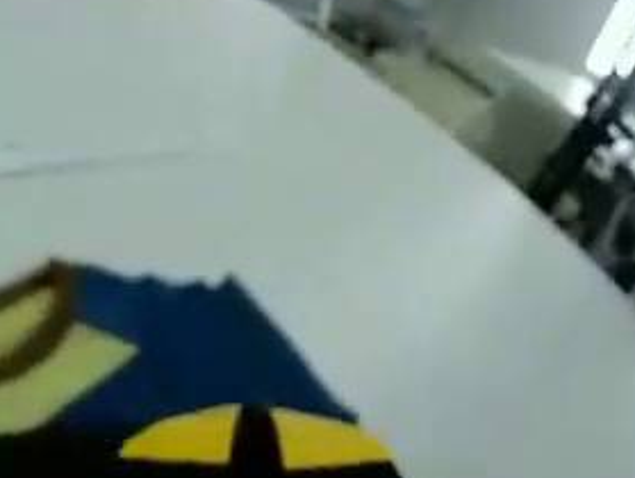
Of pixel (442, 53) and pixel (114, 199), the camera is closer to pixel (114, 199).
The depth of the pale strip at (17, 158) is 35.2 cm.
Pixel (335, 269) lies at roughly 42.1 cm from the camera.
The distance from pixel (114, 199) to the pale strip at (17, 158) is 9.9 cm.
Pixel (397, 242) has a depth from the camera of 49.2 cm.
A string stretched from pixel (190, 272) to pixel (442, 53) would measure 477.7 cm.
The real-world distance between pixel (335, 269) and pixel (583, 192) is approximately 232.7 cm.
